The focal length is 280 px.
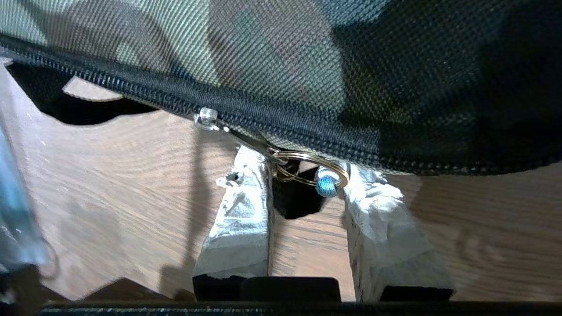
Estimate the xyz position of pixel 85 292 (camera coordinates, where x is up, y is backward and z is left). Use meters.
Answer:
(-0.224, -0.473, 0.331)

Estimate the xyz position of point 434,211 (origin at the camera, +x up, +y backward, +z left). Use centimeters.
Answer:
(-4.2, -22.6, -12.1)

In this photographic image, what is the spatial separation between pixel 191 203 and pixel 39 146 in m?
0.262

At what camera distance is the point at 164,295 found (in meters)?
0.391

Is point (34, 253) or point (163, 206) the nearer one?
point (163, 206)

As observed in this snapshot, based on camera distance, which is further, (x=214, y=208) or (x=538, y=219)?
(x=214, y=208)

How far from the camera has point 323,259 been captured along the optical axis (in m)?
0.276

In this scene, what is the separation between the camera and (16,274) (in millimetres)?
496

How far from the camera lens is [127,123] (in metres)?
0.320

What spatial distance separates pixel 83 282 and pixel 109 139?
285 millimetres

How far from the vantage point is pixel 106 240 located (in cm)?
40.3

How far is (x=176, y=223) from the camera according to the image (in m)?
0.337

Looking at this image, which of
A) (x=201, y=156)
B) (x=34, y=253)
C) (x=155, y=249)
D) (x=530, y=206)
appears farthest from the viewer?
(x=34, y=253)

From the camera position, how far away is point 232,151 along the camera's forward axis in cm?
27.9

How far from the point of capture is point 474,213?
0.705 feet

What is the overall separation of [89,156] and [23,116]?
0.128 metres

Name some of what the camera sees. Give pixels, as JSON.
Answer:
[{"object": "gold ring", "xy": [306, 157]}, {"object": "zipper", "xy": [219, 105]}, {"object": "blue bead", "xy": [327, 185]}]

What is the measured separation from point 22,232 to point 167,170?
0.329 metres
